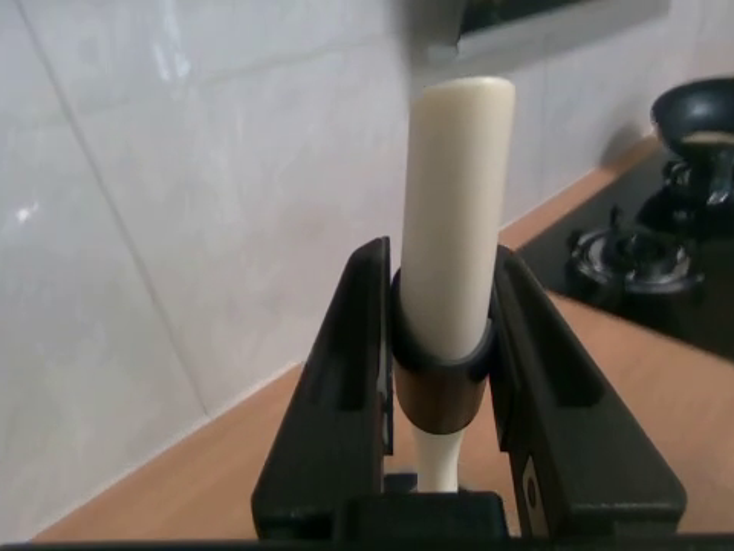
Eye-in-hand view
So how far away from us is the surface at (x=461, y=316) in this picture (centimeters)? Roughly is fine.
approx. 9 centimeters

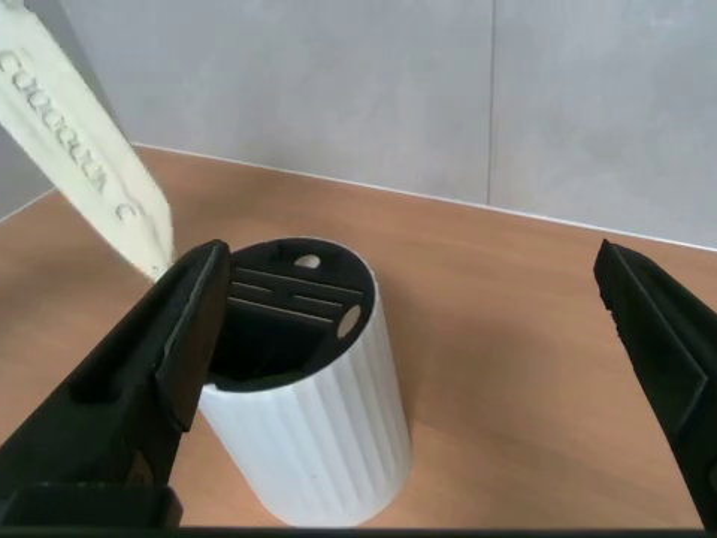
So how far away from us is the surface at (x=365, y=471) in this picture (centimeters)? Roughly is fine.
approx. 35 centimeters

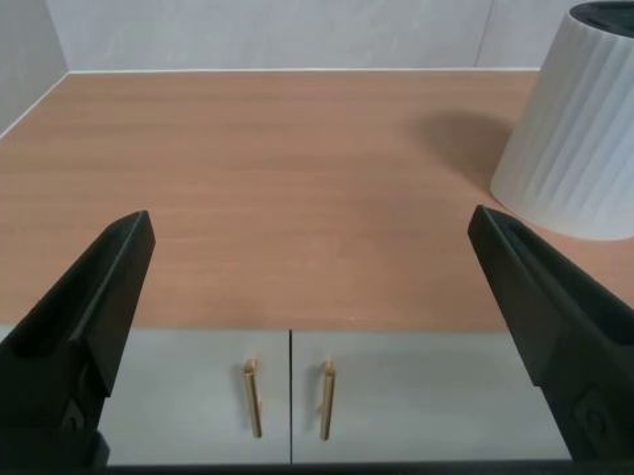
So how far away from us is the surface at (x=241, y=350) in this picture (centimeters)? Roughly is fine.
approx. 42 centimeters

